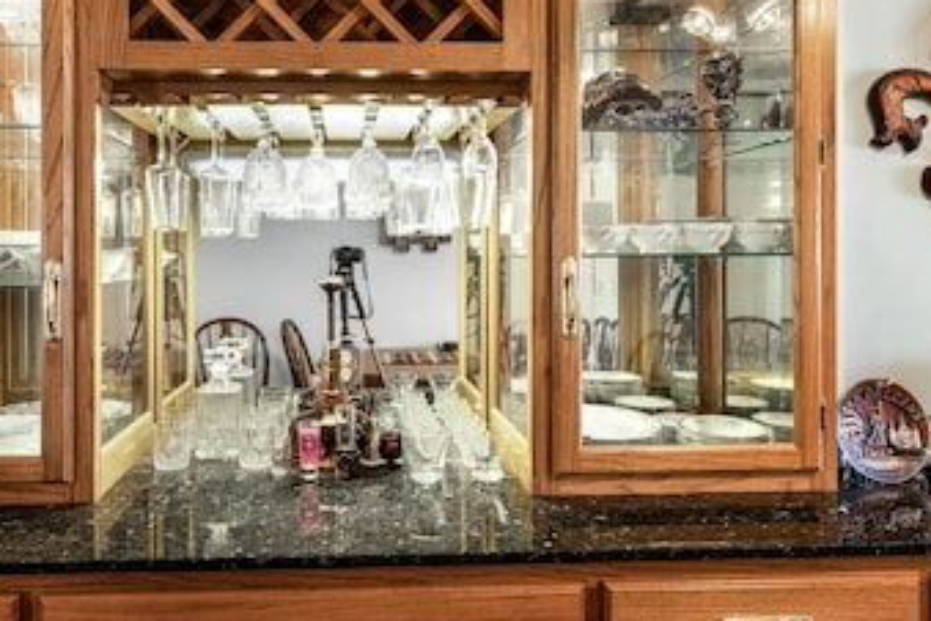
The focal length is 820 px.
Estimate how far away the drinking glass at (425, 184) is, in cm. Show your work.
Edges: (421, 129), (428, 238)
Physical size ≈ 23.5 cm
Apparent size = √((428 - 421)² + (238 - 129)²) = 109 px
Depth = focal length · physical size / apparent size = 820 · 23.5 / 109 = 176.8 cm
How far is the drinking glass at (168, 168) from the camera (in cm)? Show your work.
Edges: (166, 117), (166, 233)
Physical size ≈ 26.3 cm
Apparent size = 233 - 117 = 116 px
Depth = focal length · physical size / apparent size = 820 · 26.3 / 116 = 185.9 cm
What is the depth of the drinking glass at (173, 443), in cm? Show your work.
Edges: (175, 415), (175, 472)
Physical size ≈ 12.4 cm
Apparent size = 472 - 415 = 57 px
Depth = focal length · physical size / apparent size = 820 · 12.4 / 57 = 178.4 cm
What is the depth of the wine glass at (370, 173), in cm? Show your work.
Edges: (367, 126), (367, 220)
Physical size ≈ 20.4 cm
Apparent size = 220 - 126 = 94 px
Depth = focal length · physical size / apparent size = 820 · 20.4 / 94 = 178.0 cm
